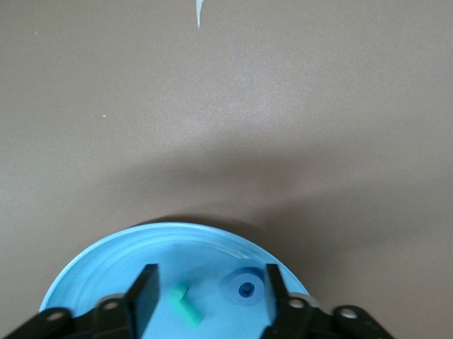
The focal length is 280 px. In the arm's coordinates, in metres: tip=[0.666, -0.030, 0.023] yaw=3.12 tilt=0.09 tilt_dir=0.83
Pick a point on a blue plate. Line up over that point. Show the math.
Blue plate: at (221, 266)
Going straight down, the gripper lands at: (215, 259)
Error right in the image ≈ 0.004 m
Error up in the image ≈ -0.006 m
Image right, in the arm's axes = (cos(yaw), sin(yaw)) = (cos(3.12), sin(3.12)) = (-1.000, 0.022)
Image up, in the arm's axes = (-sin(yaw), cos(yaw)) = (-0.022, -1.000)
Move = error right × image right + error up × image up = 0.004 × (-1.000, 0.022) + (-0.006) × (-0.022, -1.000) = (-0.004, 0.006) m
Goal = tip + move = (0.666, -0.030) + (-0.004, 0.006) = (0.662, -0.024) m
Length of the move = √((-0.004)² + 0.006²) = 0.007 m
Lined up before moving (within 0.02 m)? 0.007 < 0.02, so yes
